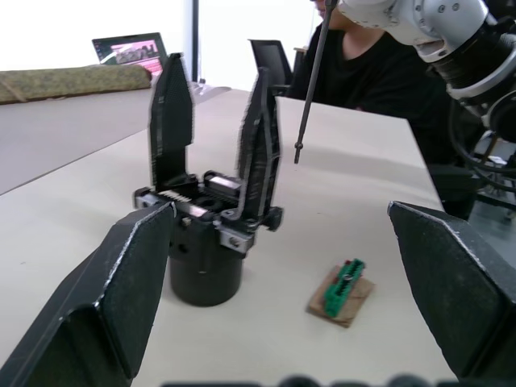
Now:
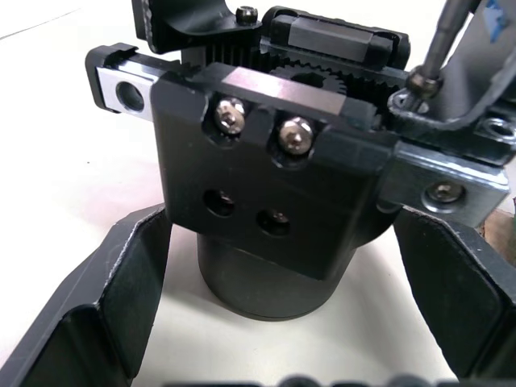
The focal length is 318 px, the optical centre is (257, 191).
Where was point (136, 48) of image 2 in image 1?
[150, 189]
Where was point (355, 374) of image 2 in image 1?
[231, 331]
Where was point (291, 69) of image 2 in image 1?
[204, 198]
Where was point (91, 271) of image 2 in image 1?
on the gripper
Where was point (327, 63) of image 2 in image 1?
[220, 195]
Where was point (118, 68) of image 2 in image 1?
[143, 197]
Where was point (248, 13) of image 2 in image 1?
[192, 176]
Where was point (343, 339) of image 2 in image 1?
[231, 318]
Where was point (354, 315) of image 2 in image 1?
[240, 309]
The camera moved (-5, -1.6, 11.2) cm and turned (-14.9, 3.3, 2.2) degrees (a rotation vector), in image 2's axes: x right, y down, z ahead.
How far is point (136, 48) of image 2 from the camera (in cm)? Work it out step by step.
Same point in image 1: (150, 189)
Lens distortion: small
Corrected for the turn = (150, 189) rotated by (14.9, -3.3, -2.2) degrees = (123, 108)
Shift in y = 108 - 48 = 60 px
Pixels from centre = 108 - 191 = -83 px
Depth = (focal length * move down - pixels from centre * move ahead) / shift = (318 * (-1.6) - (-83) * 11.2) / 60 = (-508.8 - (-929.6)) / 60 = 420.8 / 60 = 7.0 cm
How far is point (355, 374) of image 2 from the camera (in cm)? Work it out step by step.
Same point in image 1: (231, 331)
Lens distortion: small
Corrected for the turn = (231, 331) rotated by (14.9, -3.3, -2.2) degrees = (219, 242)
Shift in x = 219 - 355 = -136 px
Pixels from centre = 219 - 257 = -38 px
Depth = (focal length * move right - pixels from centre * move ahead) / shift = (318 * (-5) - (-38) * 11.2) / (-136) = (-1590 - (-425.6)) / (-136) = -1164.4 / (-136) = 8.6 cm
